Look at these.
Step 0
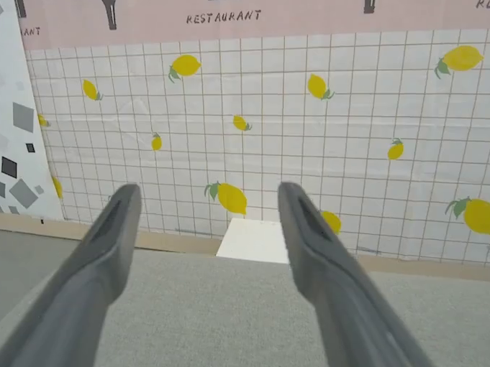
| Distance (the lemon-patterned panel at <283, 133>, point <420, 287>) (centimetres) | 54.8 |
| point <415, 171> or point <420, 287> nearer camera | point <420, 287> |
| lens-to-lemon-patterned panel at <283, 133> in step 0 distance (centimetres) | 89.7 |
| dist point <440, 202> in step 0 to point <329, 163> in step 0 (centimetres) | 27.1 |
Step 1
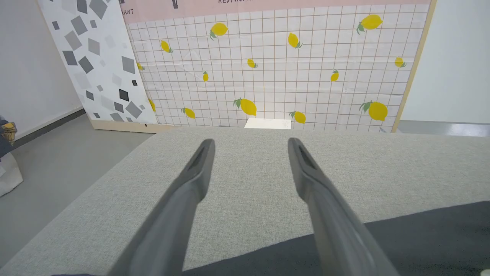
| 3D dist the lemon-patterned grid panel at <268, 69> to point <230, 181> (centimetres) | 68.4 |
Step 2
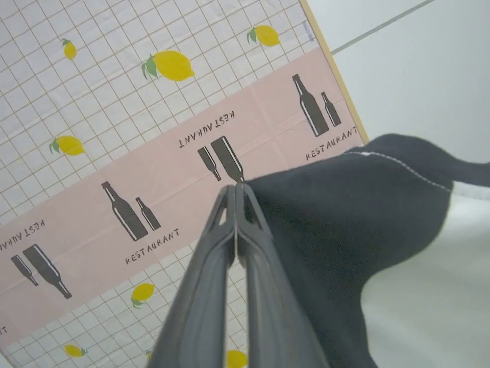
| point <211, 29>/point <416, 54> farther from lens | point <416, 54> |
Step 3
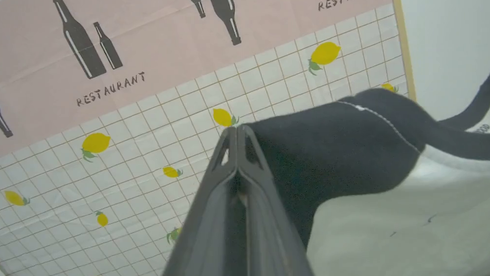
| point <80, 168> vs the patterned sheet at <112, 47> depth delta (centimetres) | 9.2 |
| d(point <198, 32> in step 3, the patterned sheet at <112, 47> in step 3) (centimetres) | 19.6 |
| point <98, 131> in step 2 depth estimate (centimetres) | 63.2 |
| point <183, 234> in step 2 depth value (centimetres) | 71.9 |
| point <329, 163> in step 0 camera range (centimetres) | 91.0 |
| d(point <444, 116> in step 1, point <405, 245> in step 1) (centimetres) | 119.9 |
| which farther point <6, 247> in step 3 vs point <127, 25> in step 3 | point <6, 247> in step 3 |
